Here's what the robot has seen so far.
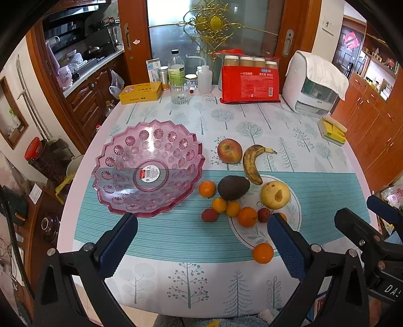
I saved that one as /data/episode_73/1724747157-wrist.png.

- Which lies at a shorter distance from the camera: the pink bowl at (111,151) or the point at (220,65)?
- the pink bowl at (111,151)
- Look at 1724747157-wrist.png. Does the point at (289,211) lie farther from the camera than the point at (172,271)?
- yes
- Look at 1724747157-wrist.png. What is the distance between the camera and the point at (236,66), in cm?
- about 47 centimeters
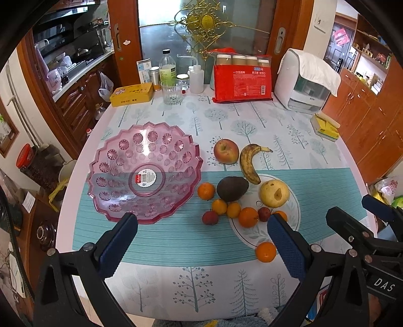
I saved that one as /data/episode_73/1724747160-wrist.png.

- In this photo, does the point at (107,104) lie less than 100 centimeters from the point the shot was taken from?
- no
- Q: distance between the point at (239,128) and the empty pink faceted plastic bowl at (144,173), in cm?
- about 34 centimeters
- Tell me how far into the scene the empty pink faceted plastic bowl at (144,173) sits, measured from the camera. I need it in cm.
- about 38 centimeters
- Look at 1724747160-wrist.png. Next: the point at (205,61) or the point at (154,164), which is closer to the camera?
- the point at (154,164)
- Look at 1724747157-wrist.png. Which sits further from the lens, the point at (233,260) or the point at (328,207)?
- the point at (328,207)
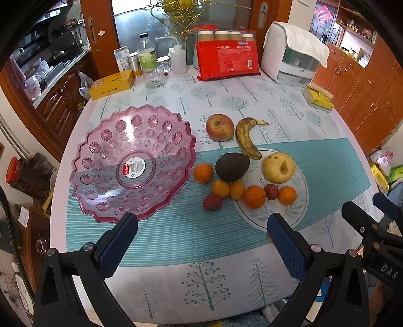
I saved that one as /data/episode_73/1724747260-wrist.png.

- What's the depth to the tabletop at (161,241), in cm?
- about 26 centimeters
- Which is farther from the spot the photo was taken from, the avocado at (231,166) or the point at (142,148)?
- the point at (142,148)
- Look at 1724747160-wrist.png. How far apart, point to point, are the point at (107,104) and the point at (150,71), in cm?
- about 137 centimeters
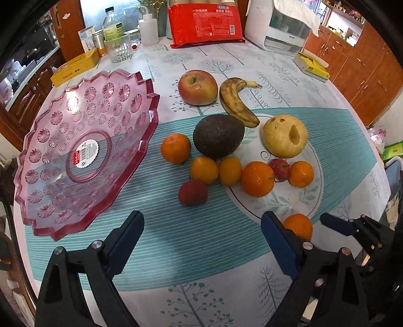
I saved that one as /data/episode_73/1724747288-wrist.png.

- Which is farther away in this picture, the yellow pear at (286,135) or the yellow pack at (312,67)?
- the yellow pack
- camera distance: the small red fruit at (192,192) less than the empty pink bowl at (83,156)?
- yes
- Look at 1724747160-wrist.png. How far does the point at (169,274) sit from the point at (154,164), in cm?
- about 28 centimeters
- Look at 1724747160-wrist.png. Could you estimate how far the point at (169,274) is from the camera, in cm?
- about 26 centimeters
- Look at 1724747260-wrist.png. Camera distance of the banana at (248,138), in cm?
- about 34 centimeters
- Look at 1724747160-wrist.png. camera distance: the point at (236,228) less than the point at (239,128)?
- yes
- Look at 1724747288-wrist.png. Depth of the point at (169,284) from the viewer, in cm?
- about 14 centimeters
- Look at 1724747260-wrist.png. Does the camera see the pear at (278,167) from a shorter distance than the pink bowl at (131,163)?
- yes
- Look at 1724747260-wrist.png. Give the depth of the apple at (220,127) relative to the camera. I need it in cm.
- about 33 centimeters
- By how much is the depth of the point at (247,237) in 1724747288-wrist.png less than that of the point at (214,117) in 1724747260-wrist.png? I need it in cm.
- 16 centimeters
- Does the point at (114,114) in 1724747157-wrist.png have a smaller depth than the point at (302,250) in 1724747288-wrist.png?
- no
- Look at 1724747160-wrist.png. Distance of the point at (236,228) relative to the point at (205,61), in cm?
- about 70 centimeters
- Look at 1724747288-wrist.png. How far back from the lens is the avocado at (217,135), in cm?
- about 18 centimeters
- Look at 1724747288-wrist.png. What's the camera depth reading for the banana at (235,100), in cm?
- about 23 centimeters
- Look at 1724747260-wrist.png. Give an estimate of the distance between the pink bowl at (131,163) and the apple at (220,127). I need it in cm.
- about 22 centimeters
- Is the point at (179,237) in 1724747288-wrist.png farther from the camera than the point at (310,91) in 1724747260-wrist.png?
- no
